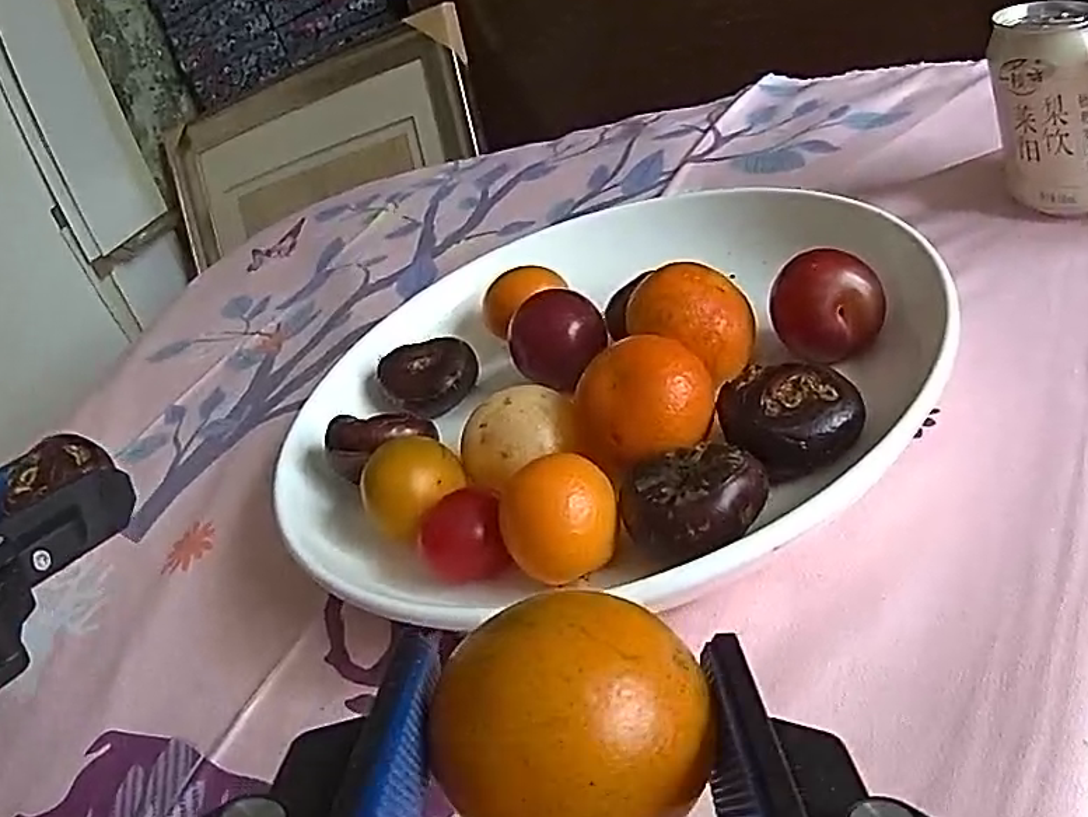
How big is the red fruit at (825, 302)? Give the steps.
Real span ≈ 4.0 cm
Edges: (801, 253), (852, 355)
Span in pixels = √((852 - 801)² + (355 - 253)²) = 114 px
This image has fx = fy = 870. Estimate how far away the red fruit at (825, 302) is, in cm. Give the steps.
Depth = focal length × real span / span in pixels = 870 × 4.0 / 114 = 30.5 cm
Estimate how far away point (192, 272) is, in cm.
158.7
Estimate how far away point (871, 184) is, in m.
0.415
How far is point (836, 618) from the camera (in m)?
0.221
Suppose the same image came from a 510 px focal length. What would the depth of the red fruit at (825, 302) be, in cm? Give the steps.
Depth = focal length × real span / span in pixels = 510 × 4.0 / 114 = 17.9 cm
